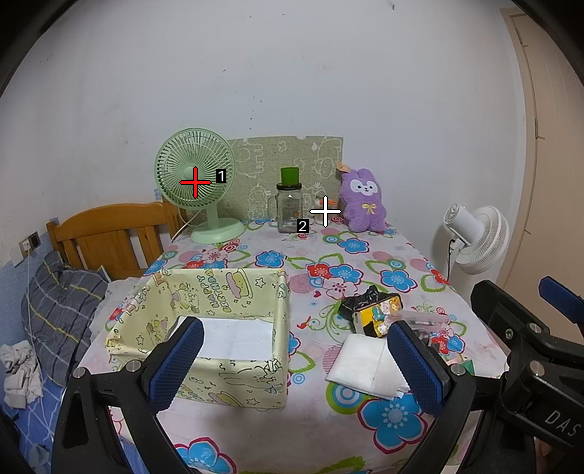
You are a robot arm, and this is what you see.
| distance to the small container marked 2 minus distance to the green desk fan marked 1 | 20.9 centimetres |
